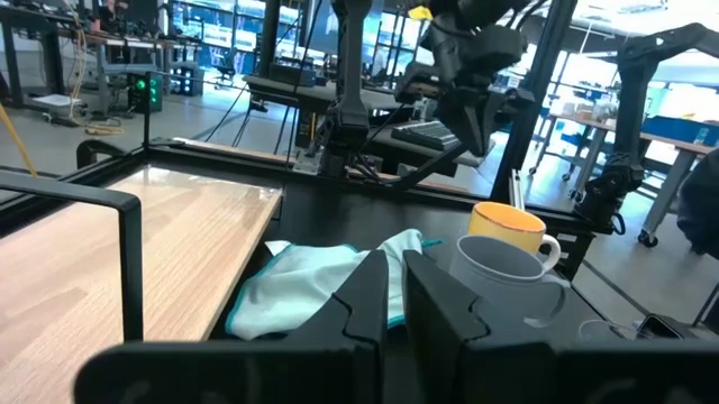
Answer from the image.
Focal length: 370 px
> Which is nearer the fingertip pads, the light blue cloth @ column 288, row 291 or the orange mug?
the light blue cloth
